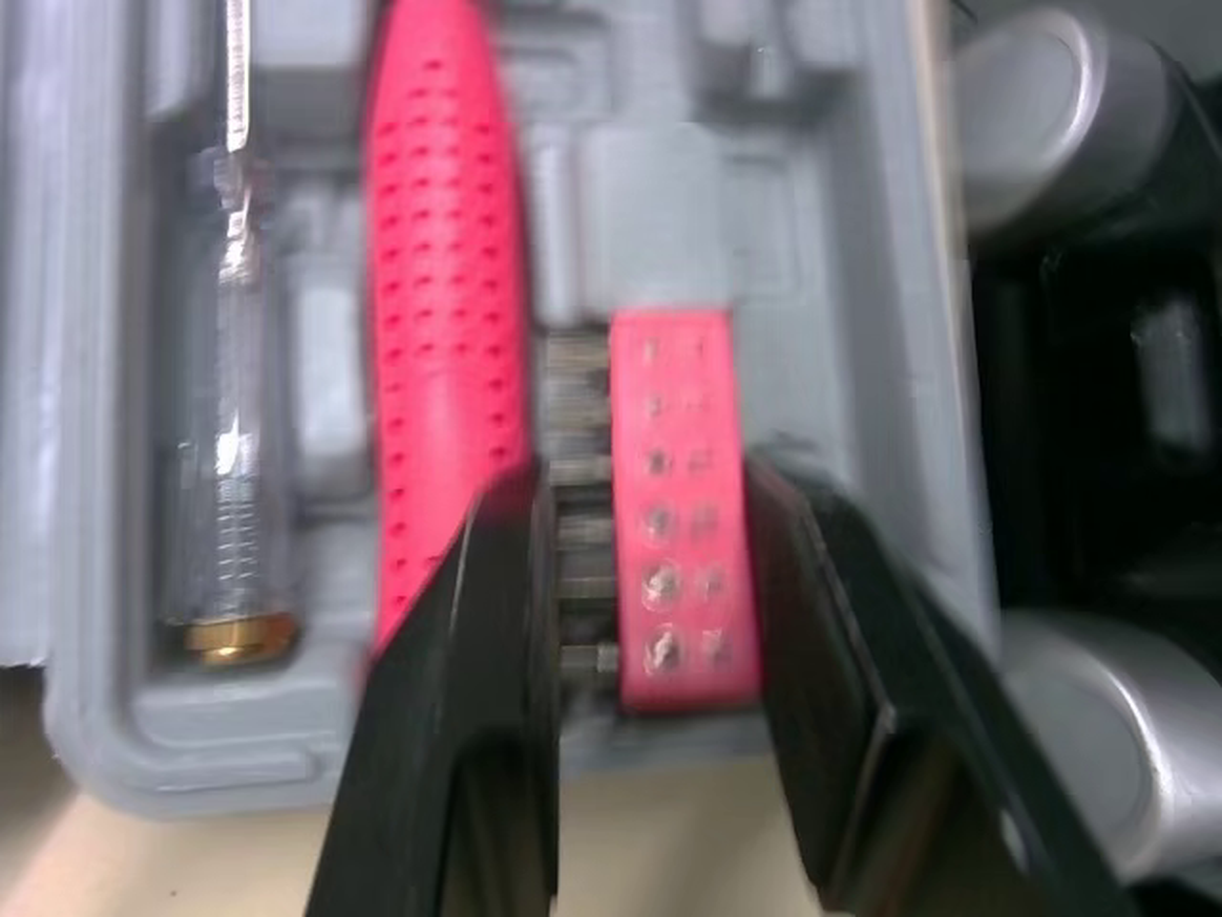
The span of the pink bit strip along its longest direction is 51 mm.
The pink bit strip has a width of 15 mm.
